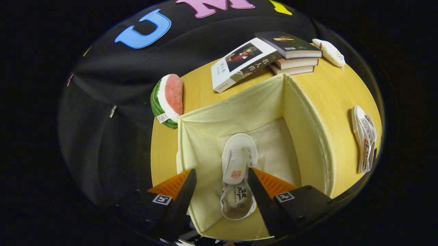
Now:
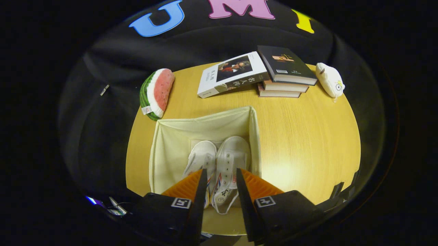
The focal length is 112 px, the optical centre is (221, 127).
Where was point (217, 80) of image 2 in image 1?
[230, 70]
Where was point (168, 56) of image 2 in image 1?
[168, 63]
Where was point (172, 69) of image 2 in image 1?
[178, 74]
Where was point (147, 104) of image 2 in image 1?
[162, 112]
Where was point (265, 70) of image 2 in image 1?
[274, 50]
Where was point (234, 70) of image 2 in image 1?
[244, 57]
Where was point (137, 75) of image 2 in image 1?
[142, 89]
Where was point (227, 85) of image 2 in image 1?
[242, 72]
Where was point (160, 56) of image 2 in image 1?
[160, 64]
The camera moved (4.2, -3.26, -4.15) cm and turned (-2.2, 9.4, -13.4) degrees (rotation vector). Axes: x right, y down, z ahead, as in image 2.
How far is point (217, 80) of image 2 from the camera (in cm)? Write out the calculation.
In image 1: (230, 70)
Lens distortion: too large to triangulate
Estimated depth ~ 36.4 cm
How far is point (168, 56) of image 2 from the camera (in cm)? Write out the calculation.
In image 1: (168, 63)
Lens distortion: too large to triangulate
Estimated depth ~ 49.0 cm
